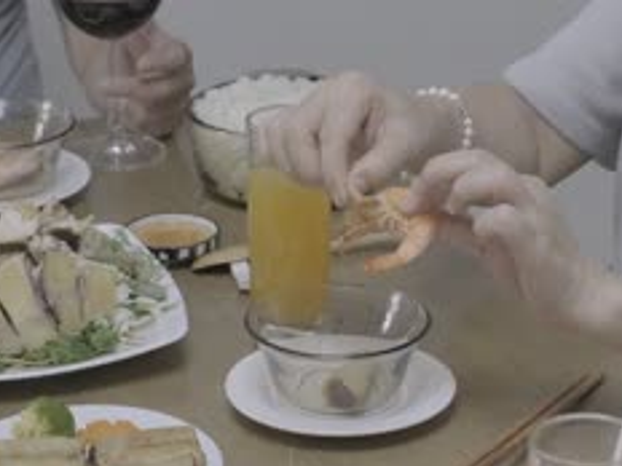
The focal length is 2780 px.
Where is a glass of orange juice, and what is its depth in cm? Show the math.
Pixel: (285, 234)
Opposite edges: (264, 108), (301, 322)
Size in the image = sqrt((301 - 264)^2 + (322 - 108)^2) = 217 px
True size: about 15.6 cm
Distance from the camera = focal length * true size / size in the image = 2780 * 15.6 / 217 = 199.9 cm
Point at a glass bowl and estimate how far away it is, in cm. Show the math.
Pixel: (341, 349)
Opposite edges: (266, 368), (430, 328)
Size in the image = sqrt((430 - 266)^2 + (368 - 328)^2) = 169 px
True size: about 11.3 cm
Distance from the camera = focal length * true size / size in the image = 2780 * 11.3 / 169 = 185.9 cm
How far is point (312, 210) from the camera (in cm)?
198.8
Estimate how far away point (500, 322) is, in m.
2.027
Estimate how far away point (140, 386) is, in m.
1.935
